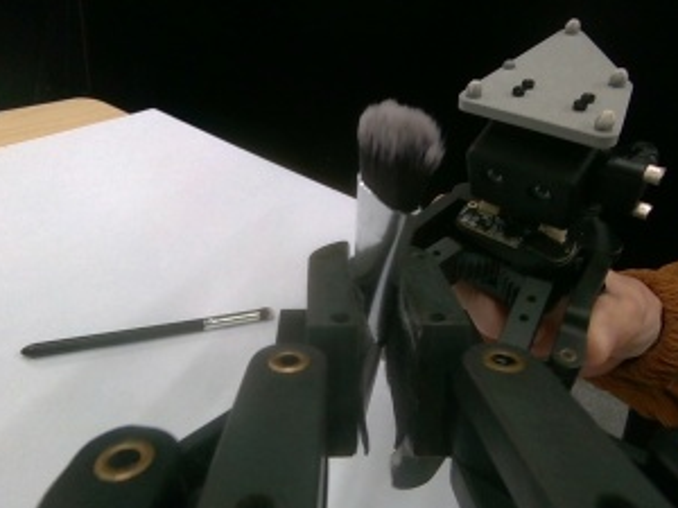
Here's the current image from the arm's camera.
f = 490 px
distance from camera to the makeup brush seen at (398, 152)?
Approx. 78mm

Depth reading at point (152, 7)?
Approx. 1165mm

camera-to-point (200, 82) minus camera-to-point (500, 84)?
Approx. 996mm

If you measured from the camera, would point (107, 258) or point (272, 98) be closer?
Point (107, 258)

